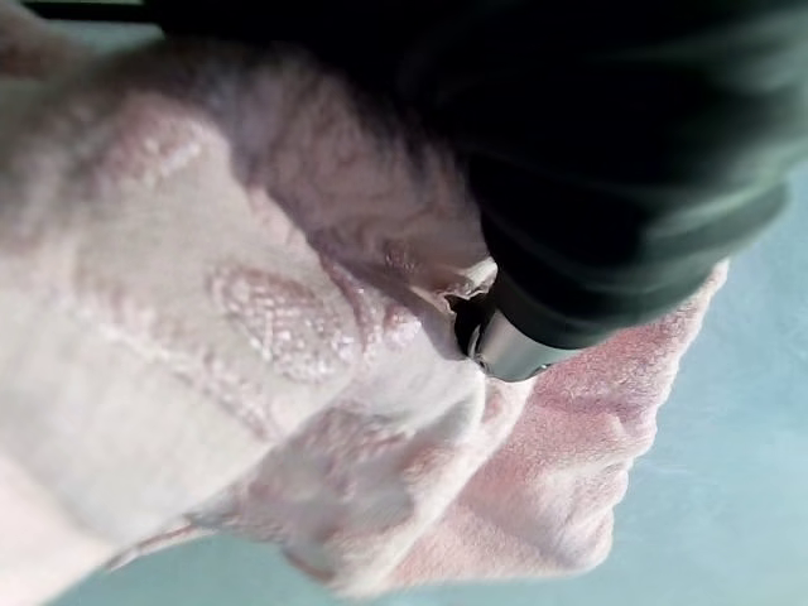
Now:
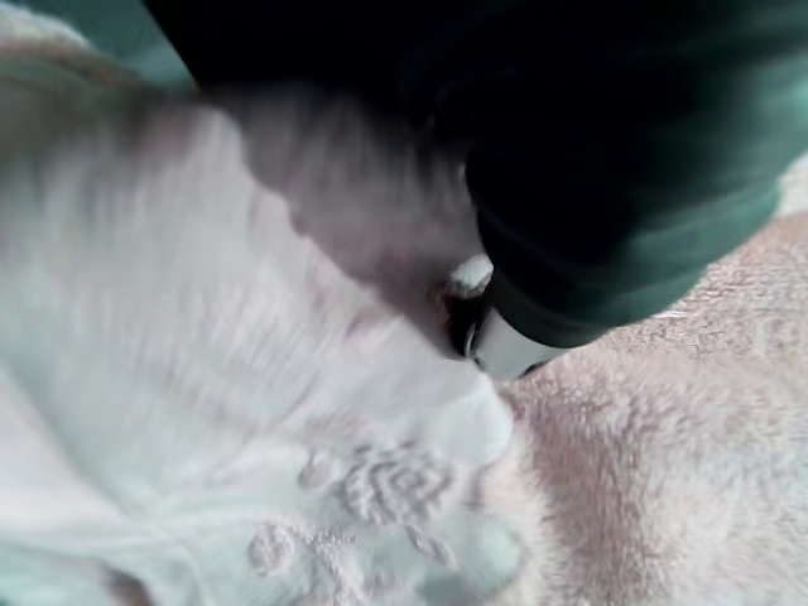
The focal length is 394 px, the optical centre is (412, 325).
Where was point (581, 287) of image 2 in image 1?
on the gripper
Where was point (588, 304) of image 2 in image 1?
on the gripper
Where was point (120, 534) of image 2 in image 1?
out of view
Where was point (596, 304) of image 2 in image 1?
on the gripper
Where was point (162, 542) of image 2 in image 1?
out of view
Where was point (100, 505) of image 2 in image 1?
out of view
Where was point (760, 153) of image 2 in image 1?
on the gripper
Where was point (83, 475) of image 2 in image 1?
out of view
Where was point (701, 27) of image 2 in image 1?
on the gripper
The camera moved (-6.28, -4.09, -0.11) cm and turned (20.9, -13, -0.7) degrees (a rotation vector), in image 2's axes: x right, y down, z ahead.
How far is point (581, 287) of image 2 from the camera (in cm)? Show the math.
In image 1: it moves with the camera, so can't triangulate
Depth by eye ≈ 6.9 cm
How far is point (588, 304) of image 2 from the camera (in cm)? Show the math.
In image 1: it moves with the camera, so can't triangulate
Depth by eye ≈ 7.1 cm
